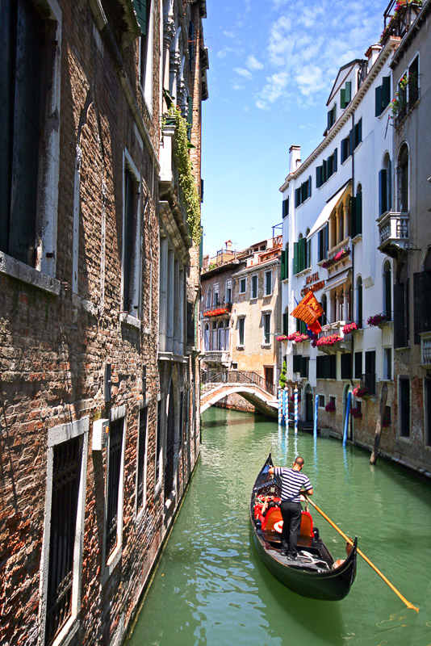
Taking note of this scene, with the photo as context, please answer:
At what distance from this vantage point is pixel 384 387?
52.9 ft

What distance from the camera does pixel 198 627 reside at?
6184mm

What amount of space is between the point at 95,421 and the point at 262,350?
2753 centimetres

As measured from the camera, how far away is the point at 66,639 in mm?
3525

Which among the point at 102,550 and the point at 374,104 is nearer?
the point at 102,550

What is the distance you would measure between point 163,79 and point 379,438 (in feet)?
35.1

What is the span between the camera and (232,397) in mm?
34375

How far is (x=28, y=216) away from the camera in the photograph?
310cm

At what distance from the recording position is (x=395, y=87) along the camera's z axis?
15.6m

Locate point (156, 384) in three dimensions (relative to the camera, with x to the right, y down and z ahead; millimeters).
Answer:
(-744, 785, 7746)

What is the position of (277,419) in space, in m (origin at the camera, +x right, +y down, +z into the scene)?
(2.82, 4.40, 27.83)

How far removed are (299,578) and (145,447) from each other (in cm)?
215

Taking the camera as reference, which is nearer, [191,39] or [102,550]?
[102,550]

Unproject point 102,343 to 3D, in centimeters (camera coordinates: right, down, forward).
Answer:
(-86, 16, 461)

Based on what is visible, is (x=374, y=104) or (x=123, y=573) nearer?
(x=123, y=573)

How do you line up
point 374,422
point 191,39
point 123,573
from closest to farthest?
point 123,573
point 191,39
point 374,422

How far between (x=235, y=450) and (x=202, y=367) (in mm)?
20171

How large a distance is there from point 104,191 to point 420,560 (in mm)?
6695

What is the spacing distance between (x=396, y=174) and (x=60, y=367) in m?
13.3

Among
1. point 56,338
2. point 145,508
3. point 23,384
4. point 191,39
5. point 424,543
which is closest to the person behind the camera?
point 23,384

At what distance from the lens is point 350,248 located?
19562mm

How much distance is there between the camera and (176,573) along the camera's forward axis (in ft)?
24.8

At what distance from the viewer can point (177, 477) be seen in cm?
1029
